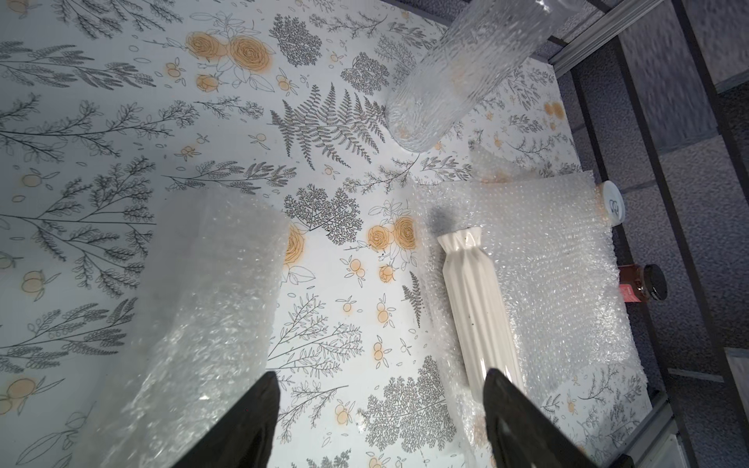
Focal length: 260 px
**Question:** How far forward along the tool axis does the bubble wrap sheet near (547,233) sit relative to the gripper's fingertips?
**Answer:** 12.7 inches.

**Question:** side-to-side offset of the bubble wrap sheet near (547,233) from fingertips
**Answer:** Right 10.9 inches.

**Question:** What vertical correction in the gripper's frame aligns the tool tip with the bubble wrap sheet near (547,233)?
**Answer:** Down 4.2 inches.

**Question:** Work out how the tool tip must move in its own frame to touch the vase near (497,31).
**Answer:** Right 3.8 inches; up 5.0 inches; forward 7.7 inches.

